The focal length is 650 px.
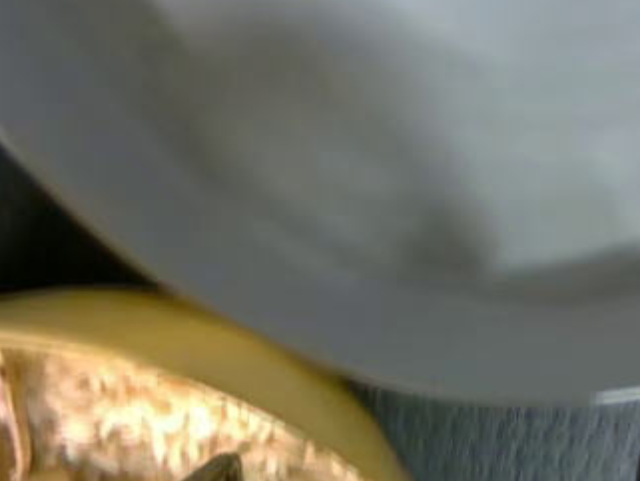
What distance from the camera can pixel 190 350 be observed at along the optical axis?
85 millimetres

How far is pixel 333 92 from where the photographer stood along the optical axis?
4.27 inches

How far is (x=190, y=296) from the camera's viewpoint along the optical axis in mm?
98

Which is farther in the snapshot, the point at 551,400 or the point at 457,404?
the point at 457,404

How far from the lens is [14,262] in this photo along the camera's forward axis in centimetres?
12.2

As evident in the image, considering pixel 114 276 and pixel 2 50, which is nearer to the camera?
pixel 2 50

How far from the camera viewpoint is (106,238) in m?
0.10

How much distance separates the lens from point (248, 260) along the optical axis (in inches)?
4.33

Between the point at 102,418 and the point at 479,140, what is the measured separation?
79mm

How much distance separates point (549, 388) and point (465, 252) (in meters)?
0.03

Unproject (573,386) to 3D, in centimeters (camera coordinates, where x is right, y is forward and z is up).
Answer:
(4.1, 9.9, -2.4)

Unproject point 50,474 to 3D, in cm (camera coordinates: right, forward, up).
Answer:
(-4.4, 11.7, -3.9)

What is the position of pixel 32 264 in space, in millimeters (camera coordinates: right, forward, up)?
(-48, 122, -4)

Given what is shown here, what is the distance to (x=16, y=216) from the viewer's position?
12.0 centimetres

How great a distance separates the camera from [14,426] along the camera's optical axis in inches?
4.58

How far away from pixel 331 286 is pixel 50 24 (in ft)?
0.19

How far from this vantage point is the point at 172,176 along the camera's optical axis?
0.11m

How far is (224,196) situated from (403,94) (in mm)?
35

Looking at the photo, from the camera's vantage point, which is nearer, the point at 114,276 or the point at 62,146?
the point at 62,146

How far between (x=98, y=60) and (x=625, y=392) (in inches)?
3.86

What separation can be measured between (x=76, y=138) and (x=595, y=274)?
0.284 ft
